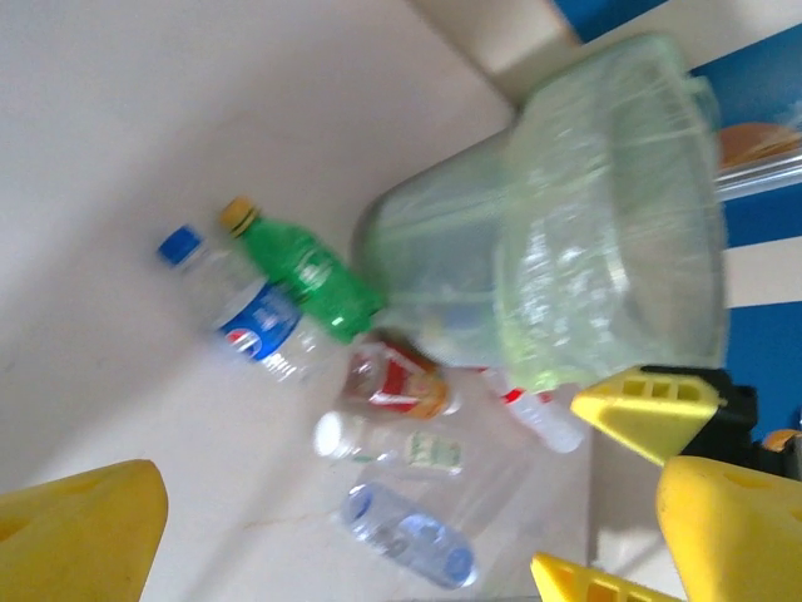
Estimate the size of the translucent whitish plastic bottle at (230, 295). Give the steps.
True size ≈ 16.2 cm
Edges: (165, 241), (317, 368)
Size in pixels = √((317 − 165)² + (368 − 241)²) = 198 px
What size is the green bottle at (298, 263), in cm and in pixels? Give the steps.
True size ≈ 16.2 cm
Edges: (231, 203), (370, 328)
Size in pixels = √((370 − 231)² + (328 − 203)²) = 187 px
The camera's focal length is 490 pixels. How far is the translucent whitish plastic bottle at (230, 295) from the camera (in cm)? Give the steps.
Distance from the camera = focal length × true size / size in pixels = 490 × 16.2 / 198 = 40.1 cm
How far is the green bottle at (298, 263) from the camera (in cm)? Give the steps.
Distance from the camera = focal length × true size / size in pixels = 490 × 16.2 / 187 = 42.4 cm
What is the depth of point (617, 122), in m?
0.450
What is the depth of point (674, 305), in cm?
46.6
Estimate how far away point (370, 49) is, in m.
0.580
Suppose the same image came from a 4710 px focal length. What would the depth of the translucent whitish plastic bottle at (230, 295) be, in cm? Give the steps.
Distance from the camera = focal length × true size / size in pixels = 4710 × 16.2 / 198 = 385.4 cm
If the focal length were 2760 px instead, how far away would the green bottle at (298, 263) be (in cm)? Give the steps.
Distance from the camera = focal length × true size / size in pixels = 2760 × 16.2 / 187 = 239.1 cm
